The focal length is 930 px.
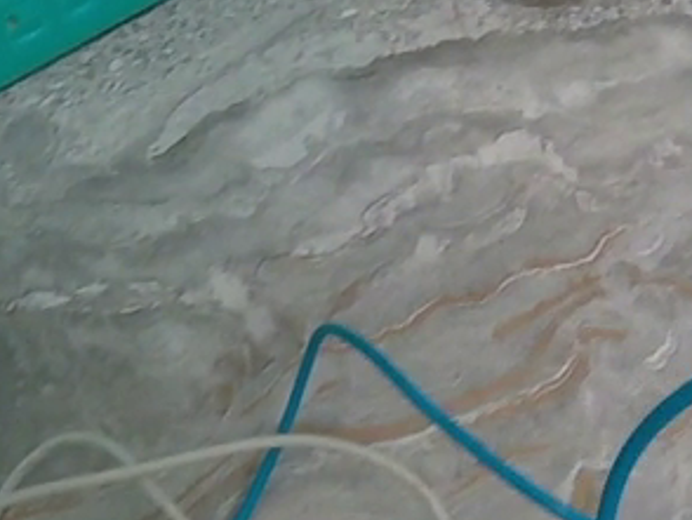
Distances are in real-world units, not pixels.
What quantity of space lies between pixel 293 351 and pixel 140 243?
0.035 m

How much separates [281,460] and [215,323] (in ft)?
0.089

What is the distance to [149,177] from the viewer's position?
0.575 ft

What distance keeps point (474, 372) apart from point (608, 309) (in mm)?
27

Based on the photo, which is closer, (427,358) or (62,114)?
(427,358)

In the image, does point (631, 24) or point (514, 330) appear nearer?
point (514, 330)

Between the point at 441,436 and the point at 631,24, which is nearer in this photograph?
the point at 441,436

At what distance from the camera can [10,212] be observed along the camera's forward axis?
0.172 metres

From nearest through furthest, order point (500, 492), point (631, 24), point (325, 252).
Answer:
point (500, 492) < point (325, 252) < point (631, 24)

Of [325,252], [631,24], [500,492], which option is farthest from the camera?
[631,24]

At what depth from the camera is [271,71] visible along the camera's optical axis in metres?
0.187

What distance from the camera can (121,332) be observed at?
160 millimetres

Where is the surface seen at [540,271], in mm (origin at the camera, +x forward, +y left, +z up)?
(163, -35, -2)

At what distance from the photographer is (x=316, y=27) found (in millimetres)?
193

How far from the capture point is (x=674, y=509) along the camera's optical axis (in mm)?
142

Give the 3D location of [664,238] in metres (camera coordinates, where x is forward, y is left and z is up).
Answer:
(0.166, -0.059, 0.004)

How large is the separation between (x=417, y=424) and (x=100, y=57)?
99 millimetres

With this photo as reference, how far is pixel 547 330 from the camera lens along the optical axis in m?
0.158

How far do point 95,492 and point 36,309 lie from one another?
1.38 inches

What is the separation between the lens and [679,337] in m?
0.156

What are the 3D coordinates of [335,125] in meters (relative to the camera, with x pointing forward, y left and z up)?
(0.180, 0.002, 0.026)

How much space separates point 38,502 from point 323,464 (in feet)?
0.146

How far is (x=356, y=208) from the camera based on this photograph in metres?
0.171
